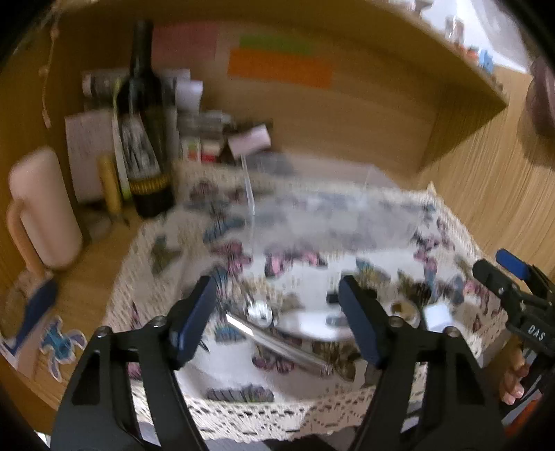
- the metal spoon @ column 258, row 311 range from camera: 185 millimeters
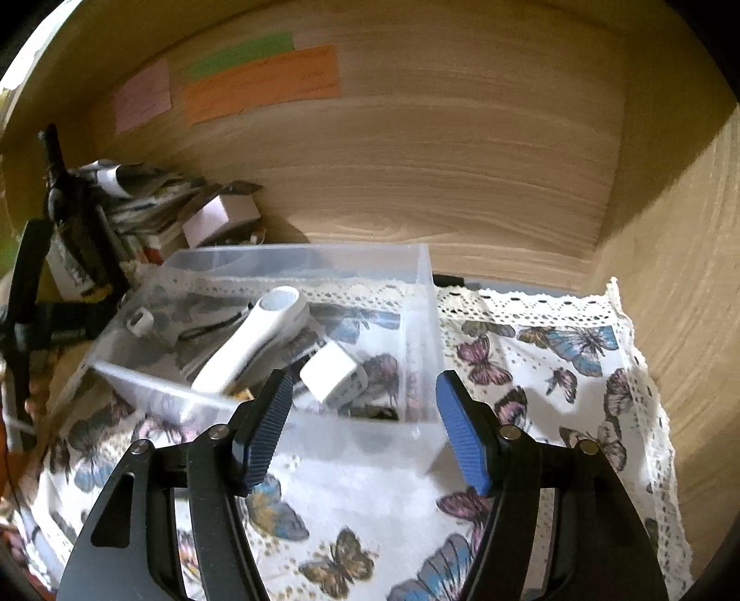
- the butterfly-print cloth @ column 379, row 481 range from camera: 157 millimeters
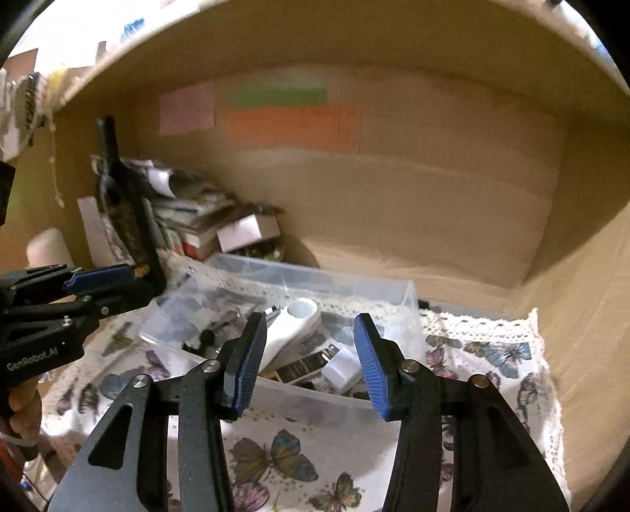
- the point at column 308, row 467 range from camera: 153 millimeters
